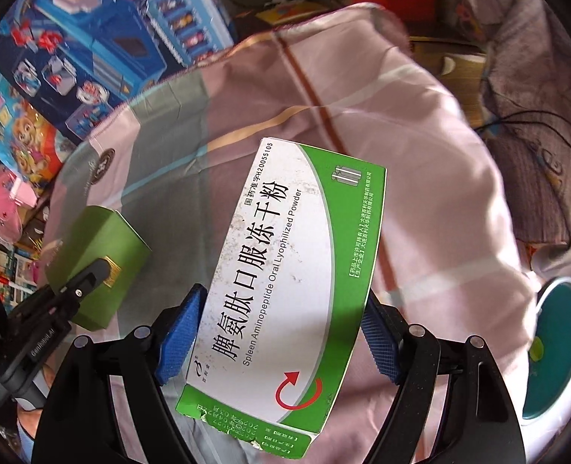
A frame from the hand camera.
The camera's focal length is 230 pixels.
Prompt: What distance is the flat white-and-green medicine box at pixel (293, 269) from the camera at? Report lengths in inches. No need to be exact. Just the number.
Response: 4

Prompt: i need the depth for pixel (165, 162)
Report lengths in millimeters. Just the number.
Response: 273

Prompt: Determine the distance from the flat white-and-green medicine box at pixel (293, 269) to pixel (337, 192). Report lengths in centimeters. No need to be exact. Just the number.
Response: 4

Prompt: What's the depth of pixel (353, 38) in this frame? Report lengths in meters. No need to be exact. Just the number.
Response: 0.20

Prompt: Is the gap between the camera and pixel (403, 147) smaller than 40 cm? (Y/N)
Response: Y

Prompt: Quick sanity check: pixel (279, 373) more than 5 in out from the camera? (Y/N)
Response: N

